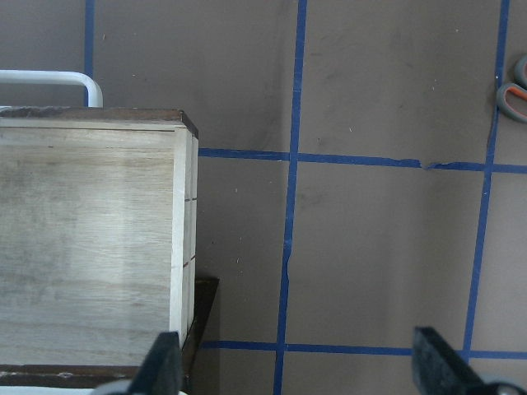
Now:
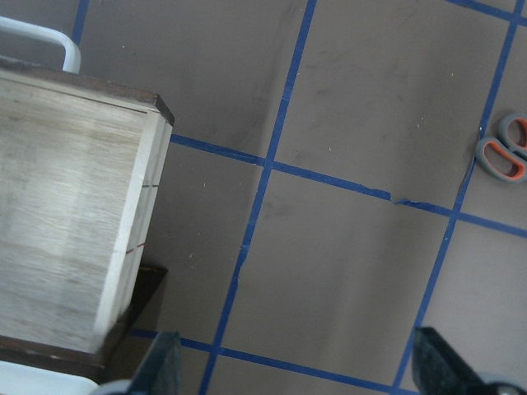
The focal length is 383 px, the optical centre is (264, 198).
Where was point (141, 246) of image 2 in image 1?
[193, 259]
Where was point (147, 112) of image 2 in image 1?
[175, 129]
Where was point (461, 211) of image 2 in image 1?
[494, 162]
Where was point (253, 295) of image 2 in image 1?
[305, 288]
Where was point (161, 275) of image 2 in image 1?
[214, 285]
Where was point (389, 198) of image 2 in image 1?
[419, 165]
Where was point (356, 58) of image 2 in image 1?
[357, 36]
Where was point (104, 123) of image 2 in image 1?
[135, 150]
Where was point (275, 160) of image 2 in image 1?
[299, 152]
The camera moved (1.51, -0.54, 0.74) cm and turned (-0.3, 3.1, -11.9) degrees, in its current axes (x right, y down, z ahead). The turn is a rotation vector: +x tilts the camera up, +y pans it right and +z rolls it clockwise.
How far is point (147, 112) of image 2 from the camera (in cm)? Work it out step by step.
Match in image 1: (175, 129)
Lens distortion: small
Corrected for the turn = (175, 129) rotated by (0.3, -3.1, 11.9) degrees = (170, 107)
Shift in x = 170 - 147 = 23 px
Pixels from centre = 170 - 264 = -94 px
Depth = (focal length * move right - pixels from centre * move ahead) / shift = (383 * 1.51 - (-94) * 0.74) / 23 = (578.33 - (-69.56)) / 23 = 647.89 / 23 = 28.2 cm
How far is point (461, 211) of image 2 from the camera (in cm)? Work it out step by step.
Match in image 1: (494, 162)
Lens distortion: small
Corrected for the turn = (494, 162) rotated by (0.3, -3.1, 11.9) degrees = (469, 206)
Shift in x = 469 - 461 = 8 px, too small to triangulate
Depth: about 47.0 cm
